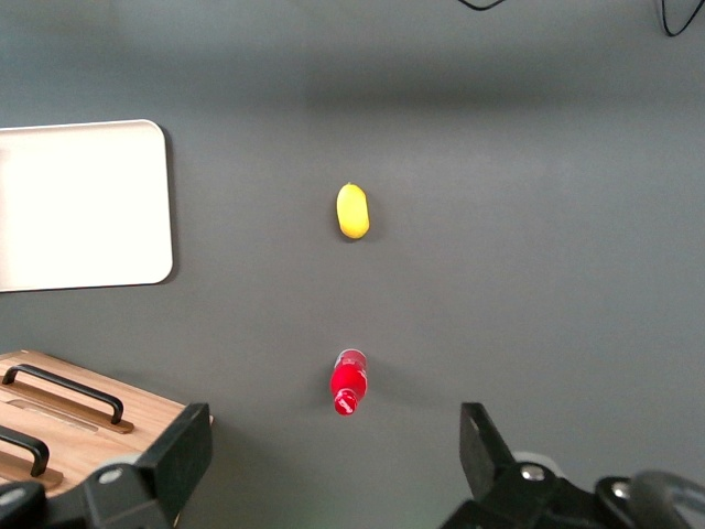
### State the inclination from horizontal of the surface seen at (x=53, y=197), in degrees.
1 degree.

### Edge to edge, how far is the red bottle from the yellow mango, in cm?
17.5 cm.

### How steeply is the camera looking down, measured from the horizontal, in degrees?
89 degrees.

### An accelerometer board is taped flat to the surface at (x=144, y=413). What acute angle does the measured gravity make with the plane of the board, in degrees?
1 degree.

